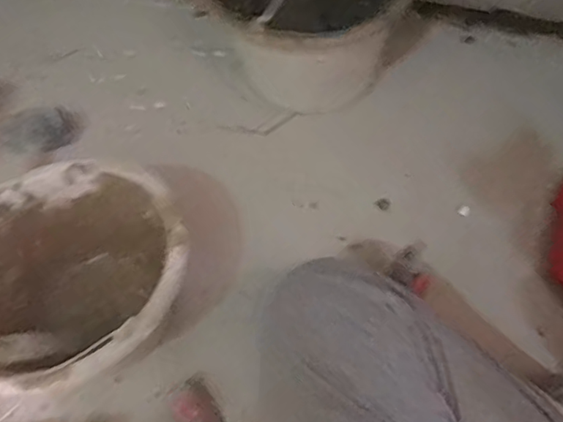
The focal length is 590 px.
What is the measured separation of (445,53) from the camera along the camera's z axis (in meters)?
0.950

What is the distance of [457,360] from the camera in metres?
0.505

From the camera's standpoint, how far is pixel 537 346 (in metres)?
0.700

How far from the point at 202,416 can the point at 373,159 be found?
0.413 m

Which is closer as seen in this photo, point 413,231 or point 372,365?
point 372,365

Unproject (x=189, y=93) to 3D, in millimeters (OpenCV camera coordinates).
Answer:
(-140, -181, 902)

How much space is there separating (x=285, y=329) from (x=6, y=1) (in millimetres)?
879

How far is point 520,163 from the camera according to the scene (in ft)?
2.784

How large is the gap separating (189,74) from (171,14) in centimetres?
16.7

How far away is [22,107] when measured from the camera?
906 millimetres

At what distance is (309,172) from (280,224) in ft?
0.279

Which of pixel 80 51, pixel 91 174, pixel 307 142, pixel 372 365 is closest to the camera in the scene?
pixel 372 365

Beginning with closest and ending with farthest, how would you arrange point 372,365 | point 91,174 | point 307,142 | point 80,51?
point 372,365
point 91,174
point 307,142
point 80,51

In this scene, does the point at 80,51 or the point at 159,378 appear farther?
the point at 80,51

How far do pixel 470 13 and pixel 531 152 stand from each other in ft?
0.880

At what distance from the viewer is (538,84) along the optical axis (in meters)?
0.879

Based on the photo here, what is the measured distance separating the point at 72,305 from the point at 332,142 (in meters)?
0.411

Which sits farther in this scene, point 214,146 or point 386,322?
point 214,146

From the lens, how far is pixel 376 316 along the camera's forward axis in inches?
18.52

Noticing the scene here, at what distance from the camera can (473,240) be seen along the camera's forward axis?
2.534 feet

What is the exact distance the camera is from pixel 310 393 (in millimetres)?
454

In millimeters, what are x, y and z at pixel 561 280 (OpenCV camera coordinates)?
(342, 85, 712)

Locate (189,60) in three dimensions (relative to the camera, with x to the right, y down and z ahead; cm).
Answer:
(-14.8, -24.2, 94.6)
